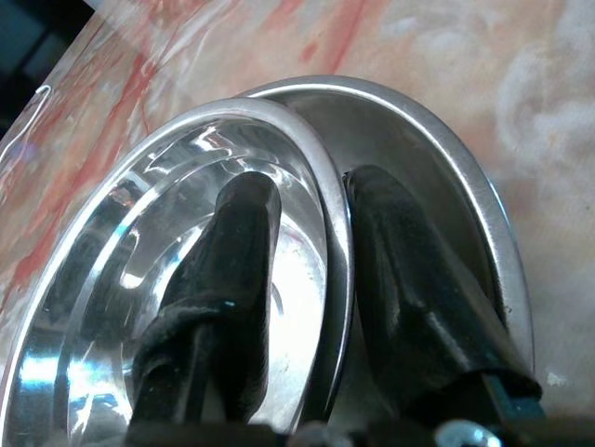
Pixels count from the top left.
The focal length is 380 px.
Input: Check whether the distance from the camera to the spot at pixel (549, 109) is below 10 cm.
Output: no
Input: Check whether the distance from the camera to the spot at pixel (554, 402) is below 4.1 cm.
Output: no
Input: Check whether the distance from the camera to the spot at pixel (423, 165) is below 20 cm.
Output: yes
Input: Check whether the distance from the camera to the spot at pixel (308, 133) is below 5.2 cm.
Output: no
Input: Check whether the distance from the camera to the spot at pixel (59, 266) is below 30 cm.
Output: yes
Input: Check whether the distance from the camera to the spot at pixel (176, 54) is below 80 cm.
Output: yes
